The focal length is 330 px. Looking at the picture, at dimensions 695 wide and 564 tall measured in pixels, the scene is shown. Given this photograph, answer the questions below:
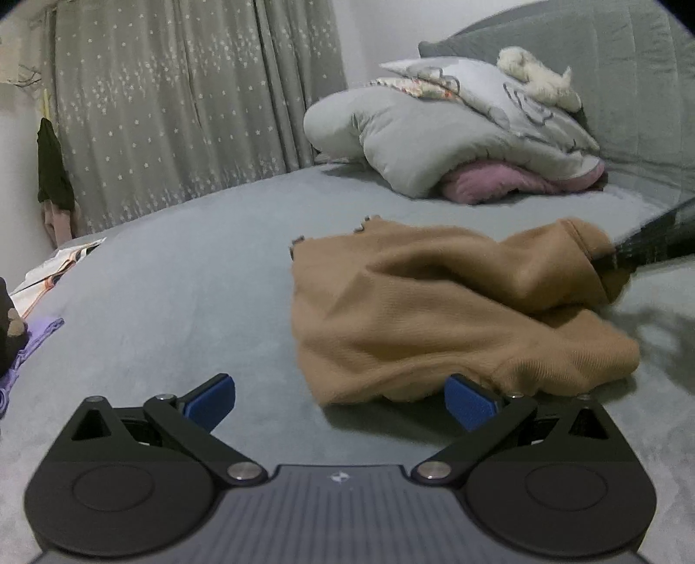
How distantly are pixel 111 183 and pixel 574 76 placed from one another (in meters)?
2.733

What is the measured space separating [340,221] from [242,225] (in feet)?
0.919

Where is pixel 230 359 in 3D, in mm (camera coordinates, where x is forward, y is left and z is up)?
(310, 111, -61)

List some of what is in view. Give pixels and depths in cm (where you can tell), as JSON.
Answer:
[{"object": "grey bed sheet", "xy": [173, 304], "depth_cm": 45.4}, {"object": "tan knit garment", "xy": [435, 313]}]

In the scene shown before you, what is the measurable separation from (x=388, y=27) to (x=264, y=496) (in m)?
2.335

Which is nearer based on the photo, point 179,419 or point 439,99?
point 179,419

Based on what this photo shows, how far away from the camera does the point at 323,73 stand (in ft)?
6.730

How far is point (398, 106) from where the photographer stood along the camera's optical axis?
61.5cm

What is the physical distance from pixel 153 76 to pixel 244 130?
0.867m

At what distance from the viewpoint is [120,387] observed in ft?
0.972

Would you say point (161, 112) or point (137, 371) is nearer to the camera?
point (137, 371)

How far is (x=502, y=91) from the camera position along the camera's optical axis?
51.8 centimetres

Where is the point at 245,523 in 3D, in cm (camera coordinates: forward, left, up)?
(4.4, 1.6, -3.8)

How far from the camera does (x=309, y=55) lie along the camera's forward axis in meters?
1.927

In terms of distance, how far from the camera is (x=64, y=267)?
0.938m

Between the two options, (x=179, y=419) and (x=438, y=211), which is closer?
(x=179, y=419)

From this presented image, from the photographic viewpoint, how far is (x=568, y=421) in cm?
6.8

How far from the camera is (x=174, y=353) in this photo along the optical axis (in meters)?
0.338
